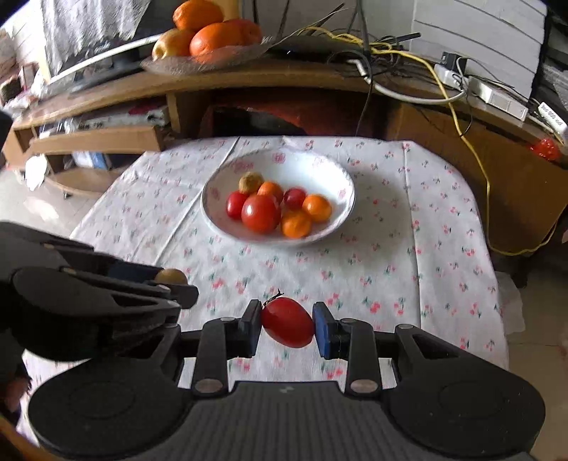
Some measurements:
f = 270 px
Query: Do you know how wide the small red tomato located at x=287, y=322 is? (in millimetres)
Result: 31
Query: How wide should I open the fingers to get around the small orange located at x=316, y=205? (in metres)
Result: 0.034
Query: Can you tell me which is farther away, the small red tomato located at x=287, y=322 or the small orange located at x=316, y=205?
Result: small orange
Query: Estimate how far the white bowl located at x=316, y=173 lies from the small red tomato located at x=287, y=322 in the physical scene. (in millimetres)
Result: 262
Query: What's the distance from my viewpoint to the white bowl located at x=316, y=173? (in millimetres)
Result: 350
